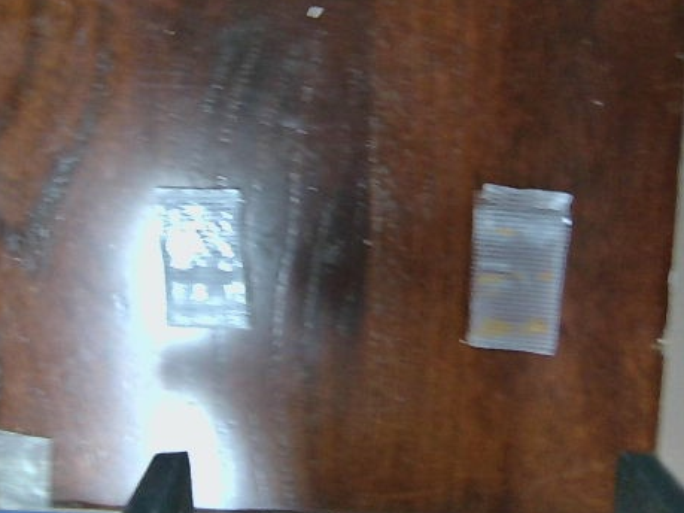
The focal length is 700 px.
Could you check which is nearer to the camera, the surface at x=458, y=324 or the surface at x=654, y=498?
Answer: The surface at x=654, y=498 is the nearer one.
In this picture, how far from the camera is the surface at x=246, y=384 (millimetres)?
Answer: 260 mm.
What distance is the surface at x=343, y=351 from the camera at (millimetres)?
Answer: Close to 257 mm.
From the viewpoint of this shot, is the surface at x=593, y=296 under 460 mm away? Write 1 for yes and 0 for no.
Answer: 1
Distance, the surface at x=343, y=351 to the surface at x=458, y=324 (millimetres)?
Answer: About 43 mm.
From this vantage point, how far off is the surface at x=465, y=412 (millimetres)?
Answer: 261 mm, roughly.
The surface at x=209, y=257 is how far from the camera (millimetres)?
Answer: About 251 mm.
